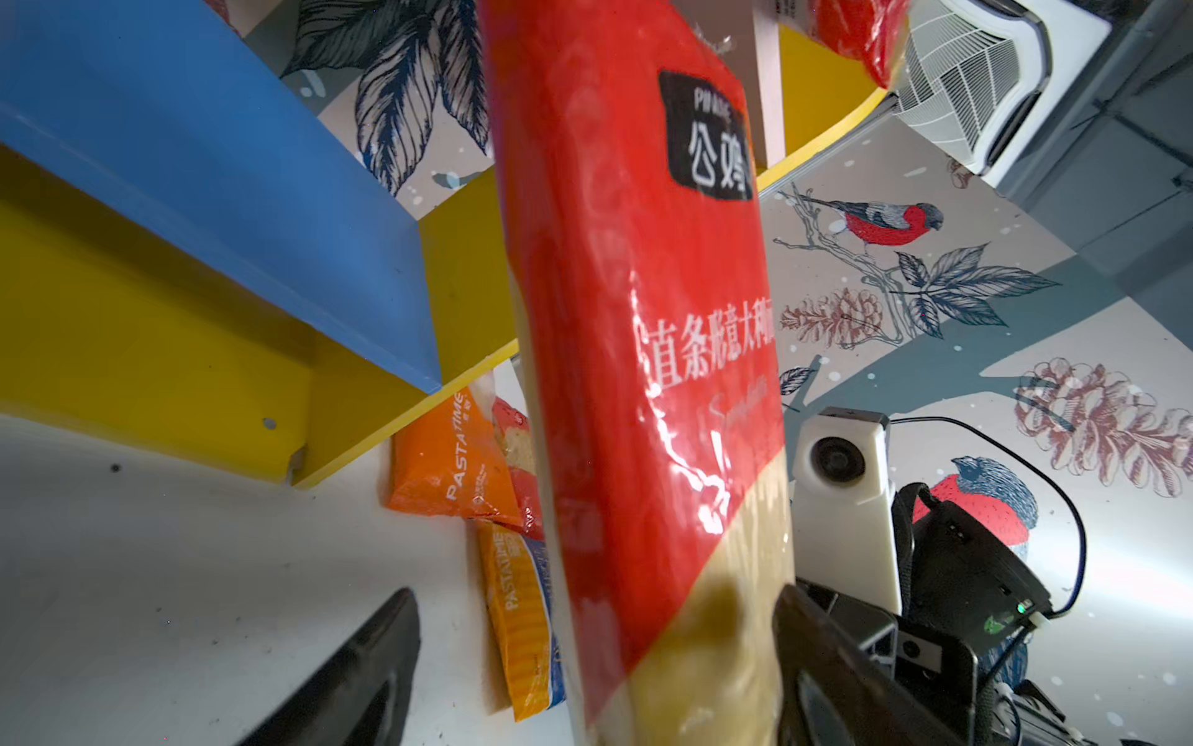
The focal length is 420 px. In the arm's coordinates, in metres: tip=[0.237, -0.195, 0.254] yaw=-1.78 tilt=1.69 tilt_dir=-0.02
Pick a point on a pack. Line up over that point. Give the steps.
Pack: at (645, 324)
Where the gripper would land: (590, 606)
Gap right in the image ≈ -0.044 m (measured in the arm's xy plane; from this camera angle, the point appears right of the landing spot)
Gap up in the image ≈ -0.002 m
Image right, in the arm's axes = (cos(yaw), sin(yaw)) = (cos(-1.78), sin(-1.78)) = (-0.208, -0.978)
Image up, in the arm's axes = (-sin(yaw), cos(yaw)) = (0.978, -0.208)
Move = gap right · image right + gap up · image up = -0.044 · (-0.208, -0.978) + (-0.002) · (0.978, -0.208) = (0.007, 0.043) m
Target = tip + move = (0.237, -0.195) + (0.007, 0.043) = (0.244, -0.152) m
Length of the move = √(0.007² + 0.043²) = 0.044 m
Lined up to begin with (within 0.02 m)? 0.044 ≥ 0.02, so no
